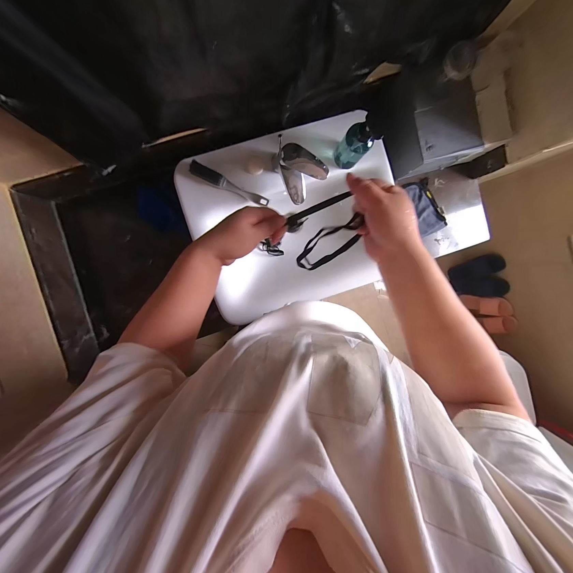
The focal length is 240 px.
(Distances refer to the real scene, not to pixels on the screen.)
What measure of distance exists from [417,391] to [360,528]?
0.114 meters

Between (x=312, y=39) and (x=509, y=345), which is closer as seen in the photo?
(x=312, y=39)

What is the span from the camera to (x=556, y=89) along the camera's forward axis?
515 millimetres

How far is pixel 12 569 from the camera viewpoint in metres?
0.119

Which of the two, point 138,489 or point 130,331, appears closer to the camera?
point 138,489

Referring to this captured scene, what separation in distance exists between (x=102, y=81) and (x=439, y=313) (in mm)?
571

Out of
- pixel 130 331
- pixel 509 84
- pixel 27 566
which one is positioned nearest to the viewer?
pixel 27 566

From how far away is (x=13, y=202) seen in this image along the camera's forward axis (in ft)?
1.857

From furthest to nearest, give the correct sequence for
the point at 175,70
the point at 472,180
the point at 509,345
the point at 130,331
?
the point at 509,345, the point at 472,180, the point at 175,70, the point at 130,331

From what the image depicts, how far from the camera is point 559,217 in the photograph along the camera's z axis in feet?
3.337

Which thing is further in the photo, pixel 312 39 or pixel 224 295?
pixel 224 295

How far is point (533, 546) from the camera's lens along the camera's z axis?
14.0 cm

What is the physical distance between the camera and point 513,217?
117.7 cm

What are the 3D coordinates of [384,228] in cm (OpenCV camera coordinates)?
(12.1, -7.2, 29.6)

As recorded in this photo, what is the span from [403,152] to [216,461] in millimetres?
818

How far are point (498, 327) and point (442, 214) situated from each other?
1.126m

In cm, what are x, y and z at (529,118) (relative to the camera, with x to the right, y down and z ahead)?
(58.1, -40.2, 57.8)

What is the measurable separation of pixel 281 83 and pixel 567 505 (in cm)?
64.9

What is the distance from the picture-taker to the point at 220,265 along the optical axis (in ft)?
1.189

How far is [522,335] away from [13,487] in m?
1.932

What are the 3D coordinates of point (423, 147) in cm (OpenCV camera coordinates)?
(34.6, -35.1, 60.8)

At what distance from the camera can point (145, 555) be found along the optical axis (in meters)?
0.123

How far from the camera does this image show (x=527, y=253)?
1206 mm
